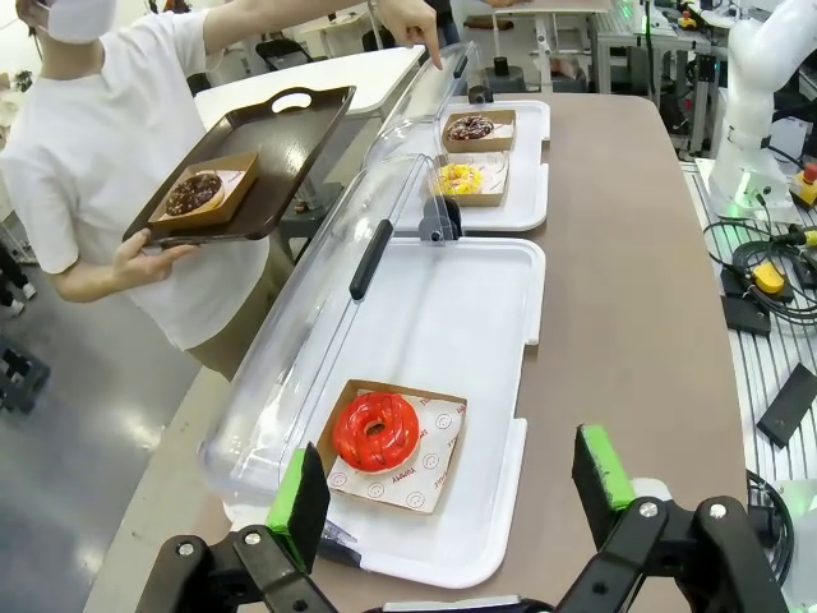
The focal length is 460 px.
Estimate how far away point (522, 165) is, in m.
0.787
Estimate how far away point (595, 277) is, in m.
0.594
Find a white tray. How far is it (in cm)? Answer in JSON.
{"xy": [469, 293], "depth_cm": 61.4}
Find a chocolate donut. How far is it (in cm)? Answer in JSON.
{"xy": [202, 188], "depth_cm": 59.2}
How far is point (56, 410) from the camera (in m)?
1.896
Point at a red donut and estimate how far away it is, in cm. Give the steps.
Pixel: (375, 434)
Endpoints: (333, 432), (418, 432)
Apparent size = 418 − 333 = 85 px
True size ≈ 9.0 cm
Depth = focal length × true size / apparent size = 460 × 9.0 / 85 = 48.7 cm
